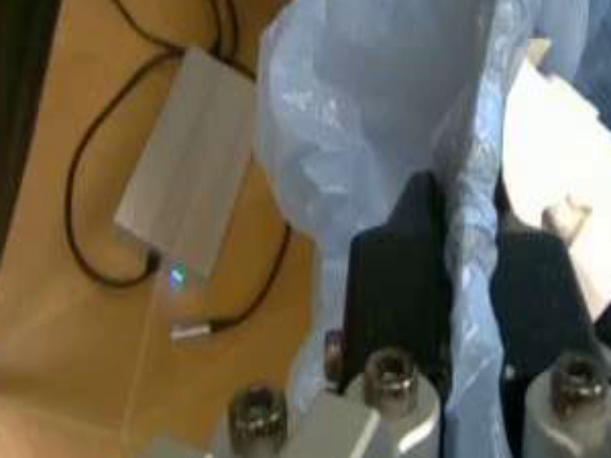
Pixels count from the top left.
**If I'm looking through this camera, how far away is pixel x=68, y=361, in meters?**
0.858 meters

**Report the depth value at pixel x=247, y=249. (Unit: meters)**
0.980 meters

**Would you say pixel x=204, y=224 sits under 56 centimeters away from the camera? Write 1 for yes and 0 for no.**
0

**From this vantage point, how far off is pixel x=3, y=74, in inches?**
18.4 inches

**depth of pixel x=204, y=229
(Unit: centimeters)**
93.7 centimeters

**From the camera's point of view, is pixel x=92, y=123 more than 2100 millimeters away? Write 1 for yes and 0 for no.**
0

